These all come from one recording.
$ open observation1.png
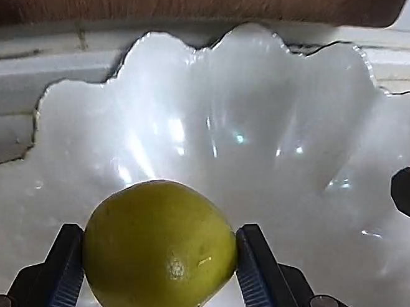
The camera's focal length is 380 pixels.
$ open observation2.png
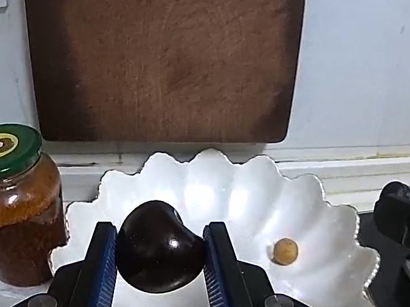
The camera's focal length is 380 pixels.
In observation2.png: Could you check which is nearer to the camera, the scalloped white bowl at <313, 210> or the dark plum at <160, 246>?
Between the scalloped white bowl at <313, 210> and the dark plum at <160, 246>, the one closer to the camera is the dark plum.

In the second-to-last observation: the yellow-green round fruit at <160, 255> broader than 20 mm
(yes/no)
yes

